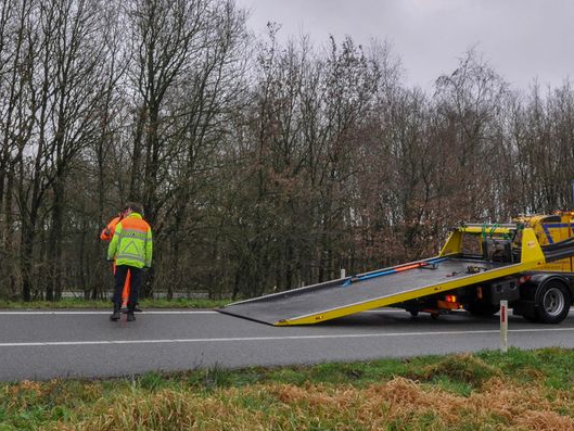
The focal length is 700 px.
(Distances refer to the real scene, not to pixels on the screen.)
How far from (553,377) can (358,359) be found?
204cm

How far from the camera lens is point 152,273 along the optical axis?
2437 cm

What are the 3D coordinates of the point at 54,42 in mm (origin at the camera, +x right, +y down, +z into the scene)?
(-8023, -5964, 23516)

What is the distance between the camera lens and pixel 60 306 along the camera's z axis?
454 inches

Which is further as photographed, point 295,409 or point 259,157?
point 259,157

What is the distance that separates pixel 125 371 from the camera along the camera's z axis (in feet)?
21.4

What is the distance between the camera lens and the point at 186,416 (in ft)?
14.7

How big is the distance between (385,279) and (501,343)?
4.05m

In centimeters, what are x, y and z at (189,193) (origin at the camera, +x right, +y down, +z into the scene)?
(-342, -76, 2409)

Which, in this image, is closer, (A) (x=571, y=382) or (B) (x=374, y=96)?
(A) (x=571, y=382)

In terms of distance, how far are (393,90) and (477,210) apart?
23.2 ft

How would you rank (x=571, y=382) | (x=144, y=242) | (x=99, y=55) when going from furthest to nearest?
(x=99, y=55) > (x=144, y=242) > (x=571, y=382)

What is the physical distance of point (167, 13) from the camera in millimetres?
24170

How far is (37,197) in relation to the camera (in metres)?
24.2

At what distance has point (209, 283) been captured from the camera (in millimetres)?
28236

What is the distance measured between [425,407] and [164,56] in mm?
20822

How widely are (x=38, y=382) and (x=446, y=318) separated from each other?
991cm

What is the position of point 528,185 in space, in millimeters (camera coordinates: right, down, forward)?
(13684, -1715, 41610)

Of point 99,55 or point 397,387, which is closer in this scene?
point 397,387

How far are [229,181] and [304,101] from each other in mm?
7700

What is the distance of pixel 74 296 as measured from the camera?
92.5ft

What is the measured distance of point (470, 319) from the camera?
14.1 m

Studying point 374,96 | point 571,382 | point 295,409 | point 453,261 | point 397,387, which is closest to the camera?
point 295,409
